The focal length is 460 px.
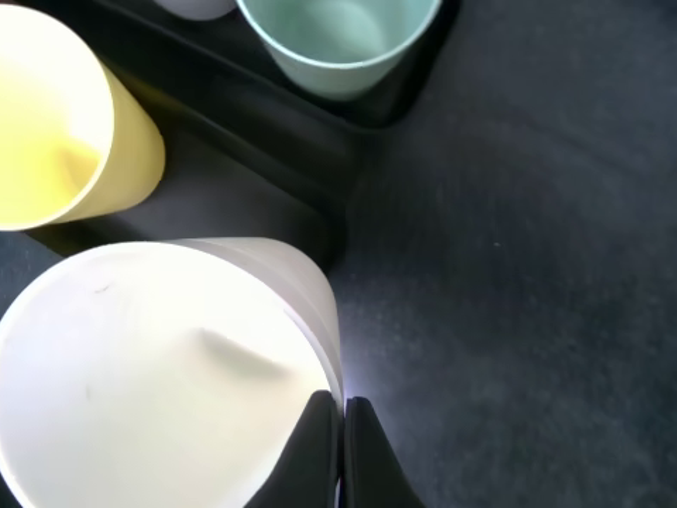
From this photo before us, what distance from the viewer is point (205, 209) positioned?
25.6cm

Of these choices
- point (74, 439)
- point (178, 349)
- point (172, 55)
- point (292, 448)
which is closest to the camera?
point (292, 448)

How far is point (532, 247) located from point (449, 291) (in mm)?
54

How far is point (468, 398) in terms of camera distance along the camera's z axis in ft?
0.875

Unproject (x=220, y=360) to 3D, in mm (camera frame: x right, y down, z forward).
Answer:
(-36, 33, 141)

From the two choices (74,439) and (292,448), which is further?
(74,439)

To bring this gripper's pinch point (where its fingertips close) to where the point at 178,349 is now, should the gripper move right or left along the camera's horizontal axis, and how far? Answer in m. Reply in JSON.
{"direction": "left", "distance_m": 0.048}

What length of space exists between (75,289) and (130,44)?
197 mm

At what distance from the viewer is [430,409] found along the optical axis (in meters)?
0.266

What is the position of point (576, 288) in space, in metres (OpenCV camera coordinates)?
(0.139, 0.020, 0.267)

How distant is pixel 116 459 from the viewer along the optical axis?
0.111 m

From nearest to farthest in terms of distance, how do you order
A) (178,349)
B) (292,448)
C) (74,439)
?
1. (292,448)
2. (74,439)
3. (178,349)

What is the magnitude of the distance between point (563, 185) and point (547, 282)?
0.185 feet

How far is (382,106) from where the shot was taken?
255 millimetres

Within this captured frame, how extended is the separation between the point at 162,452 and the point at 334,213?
0.536 ft

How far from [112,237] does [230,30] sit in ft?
0.429

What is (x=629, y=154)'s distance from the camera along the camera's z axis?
263 mm

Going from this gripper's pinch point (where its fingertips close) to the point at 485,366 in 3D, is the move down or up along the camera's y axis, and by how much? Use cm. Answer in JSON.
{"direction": "down", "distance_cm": 3.5}

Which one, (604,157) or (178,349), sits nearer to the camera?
(178,349)

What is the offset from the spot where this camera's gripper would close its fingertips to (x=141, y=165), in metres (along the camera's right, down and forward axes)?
(-0.092, -0.071, 0.117)

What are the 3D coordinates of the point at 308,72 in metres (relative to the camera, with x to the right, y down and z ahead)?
(-0.013, -0.079, 0.201)

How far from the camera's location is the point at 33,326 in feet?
0.323

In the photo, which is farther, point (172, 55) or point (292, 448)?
point (172, 55)

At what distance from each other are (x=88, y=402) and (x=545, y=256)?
0.785ft

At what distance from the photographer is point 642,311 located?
0.269 meters

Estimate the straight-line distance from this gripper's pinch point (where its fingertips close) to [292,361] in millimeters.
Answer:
46

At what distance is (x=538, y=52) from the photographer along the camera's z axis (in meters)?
0.257
